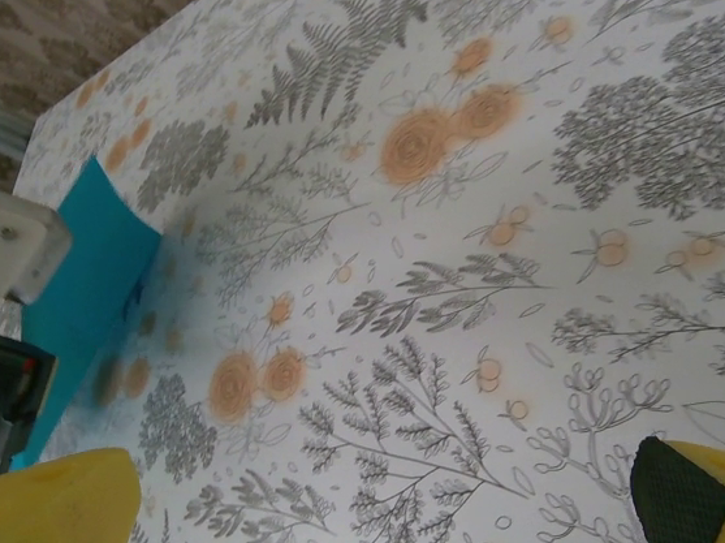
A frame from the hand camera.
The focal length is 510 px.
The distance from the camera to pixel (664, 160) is 191 mm.
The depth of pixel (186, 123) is 443 mm.
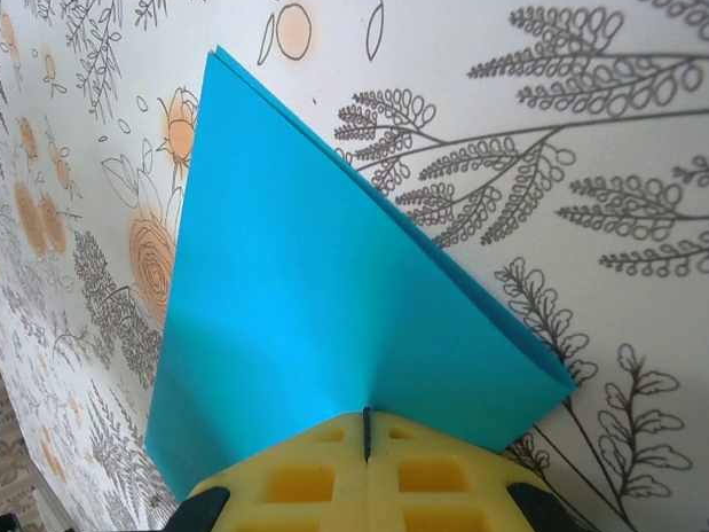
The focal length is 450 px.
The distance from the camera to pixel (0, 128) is 231 mm.
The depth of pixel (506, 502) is 58 mm.
